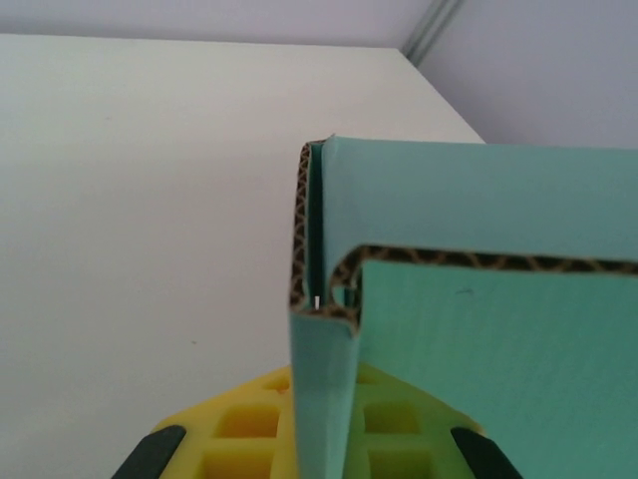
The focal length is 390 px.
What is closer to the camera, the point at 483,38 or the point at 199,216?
the point at 199,216

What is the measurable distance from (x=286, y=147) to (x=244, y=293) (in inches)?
6.90

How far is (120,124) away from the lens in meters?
0.32

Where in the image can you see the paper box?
(498,339)

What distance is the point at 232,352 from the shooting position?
0.831 feet

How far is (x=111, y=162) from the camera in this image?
0.29 m

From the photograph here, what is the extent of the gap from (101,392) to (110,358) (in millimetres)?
19

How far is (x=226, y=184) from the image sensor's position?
1.088 ft

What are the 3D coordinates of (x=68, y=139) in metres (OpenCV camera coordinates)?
(-0.185, -0.075, 0.289)

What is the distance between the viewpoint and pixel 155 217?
0.933 feet

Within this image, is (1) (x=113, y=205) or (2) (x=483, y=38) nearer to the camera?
(1) (x=113, y=205)

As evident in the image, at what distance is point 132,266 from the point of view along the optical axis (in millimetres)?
256

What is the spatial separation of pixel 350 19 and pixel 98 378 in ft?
1.77

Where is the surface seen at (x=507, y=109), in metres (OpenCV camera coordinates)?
(0.301, -0.204, 0.608)

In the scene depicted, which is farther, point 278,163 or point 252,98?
point 252,98

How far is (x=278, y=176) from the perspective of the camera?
1.198ft

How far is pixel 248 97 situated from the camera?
0.41 metres

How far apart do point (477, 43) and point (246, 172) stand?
48.5cm
